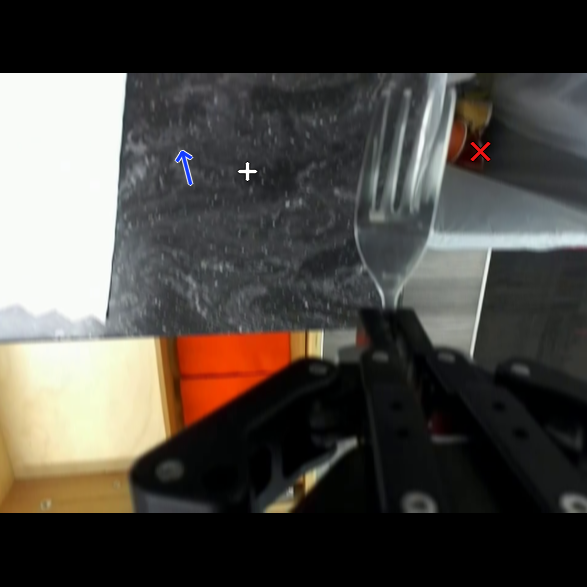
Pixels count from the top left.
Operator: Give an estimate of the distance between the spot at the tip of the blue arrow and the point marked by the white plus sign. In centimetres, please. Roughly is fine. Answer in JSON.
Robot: {"answer_cm": 5}
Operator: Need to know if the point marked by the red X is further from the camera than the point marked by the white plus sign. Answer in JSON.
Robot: {"answer": true}
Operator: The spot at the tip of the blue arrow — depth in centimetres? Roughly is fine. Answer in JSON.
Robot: {"answer_cm": 31}
